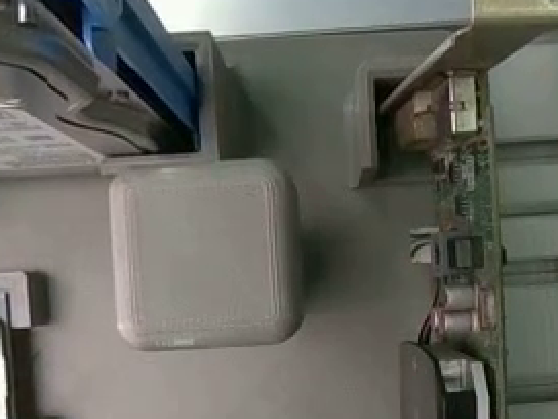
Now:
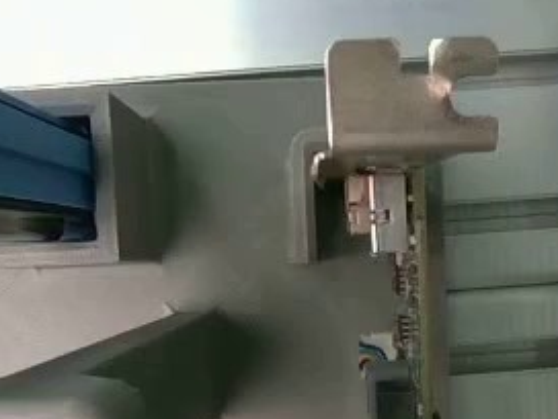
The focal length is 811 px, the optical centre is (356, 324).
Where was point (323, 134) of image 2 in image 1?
[383, 61]
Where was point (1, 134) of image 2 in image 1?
[155, 40]
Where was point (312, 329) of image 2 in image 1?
[368, 246]
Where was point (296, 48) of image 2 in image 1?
[354, 13]
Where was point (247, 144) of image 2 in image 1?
[314, 92]
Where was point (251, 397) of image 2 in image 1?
[316, 304]
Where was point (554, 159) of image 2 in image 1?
out of view
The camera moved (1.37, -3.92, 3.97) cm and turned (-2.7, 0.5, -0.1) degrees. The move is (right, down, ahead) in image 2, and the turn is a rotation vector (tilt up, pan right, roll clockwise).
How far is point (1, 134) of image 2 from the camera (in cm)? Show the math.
Match in image 1: (155, 40)
Lens distortion: small
With the camera's turn undone = (155, 40) rotated by (2.7, -0.5, 0.1) degrees = (144, -5)
Parallax in x = 144 - 1 = 143 px
Pixels from centre = 144 - 356 = -212 px
Depth = (focal length × move right - pixels from centre × move ahead) / parallax = (811 × 1.37 - (-212) × 3.97) / 143 = (1111.07 - (-841.64)) / 143 = 1952.71 / 143 = 13.7 cm
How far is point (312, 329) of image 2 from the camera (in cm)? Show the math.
Match in image 1: (368, 246)
Lens distortion: small
With the camera's turn undone = (368, 246) rotated by (2.7, -0.5, 0.1) degrees = (361, 207)
Parallax in y = 207 - 329 = -122 px
Pixels from centre = 207 - 324 = -117 px
Depth = (focal length × move down - pixels from centre × move ahead) / parallax = (811 × (-3.92) - (-117) × 3.97) / (-122) = (-3179.12 - (-464.49)) / (-122) = -2714.63 / (-122) = 22.3 cm
